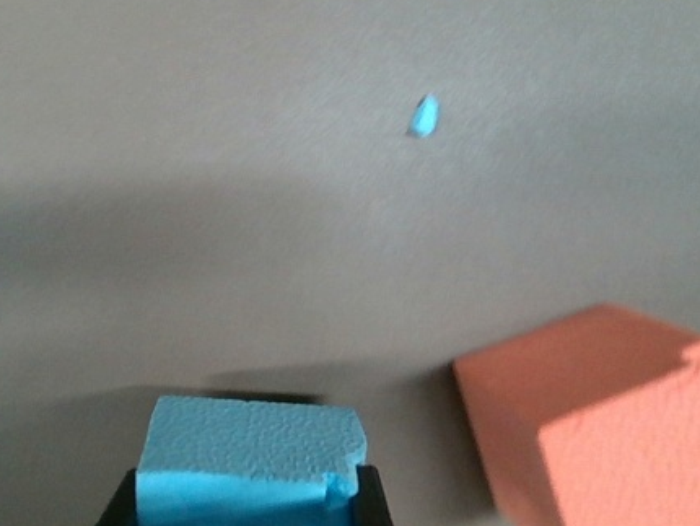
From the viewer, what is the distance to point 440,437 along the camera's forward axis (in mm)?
222

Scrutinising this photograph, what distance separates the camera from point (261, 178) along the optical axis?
0.649 ft

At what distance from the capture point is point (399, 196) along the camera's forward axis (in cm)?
20.6

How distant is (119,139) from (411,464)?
14.6cm

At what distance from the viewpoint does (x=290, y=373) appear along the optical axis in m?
0.208

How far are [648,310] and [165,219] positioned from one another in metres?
0.168

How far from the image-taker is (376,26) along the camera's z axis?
0.648 feet

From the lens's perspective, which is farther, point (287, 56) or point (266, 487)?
point (287, 56)

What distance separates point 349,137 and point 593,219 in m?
0.088

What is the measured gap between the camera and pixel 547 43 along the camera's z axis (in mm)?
208

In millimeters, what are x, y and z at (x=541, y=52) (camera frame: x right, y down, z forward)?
(61, -67, 208)

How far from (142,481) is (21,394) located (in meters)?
0.089

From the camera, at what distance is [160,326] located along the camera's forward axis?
199 mm

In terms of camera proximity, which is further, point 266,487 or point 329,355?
point 329,355

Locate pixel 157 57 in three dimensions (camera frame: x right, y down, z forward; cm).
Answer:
(-5.9, -6.3, 18.7)

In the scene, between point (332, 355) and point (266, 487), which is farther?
point (332, 355)

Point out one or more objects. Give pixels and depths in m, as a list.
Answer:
- blue foam crumb (424,118): 0.204 m
- orange block (622,448): 0.171 m
- blue block (248,515): 0.133 m

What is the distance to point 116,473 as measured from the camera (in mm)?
203
